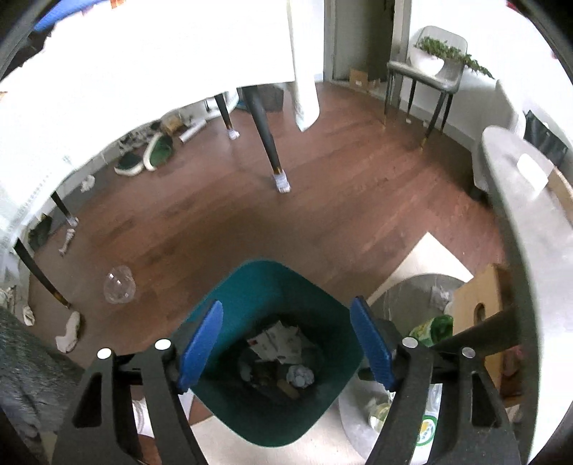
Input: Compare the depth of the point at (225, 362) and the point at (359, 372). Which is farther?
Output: the point at (225, 362)
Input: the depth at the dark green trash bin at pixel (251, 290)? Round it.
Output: 15 inches
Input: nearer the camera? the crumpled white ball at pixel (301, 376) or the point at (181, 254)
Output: the crumpled white ball at pixel (301, 376)
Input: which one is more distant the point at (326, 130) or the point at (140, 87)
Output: the point at (326, 130)
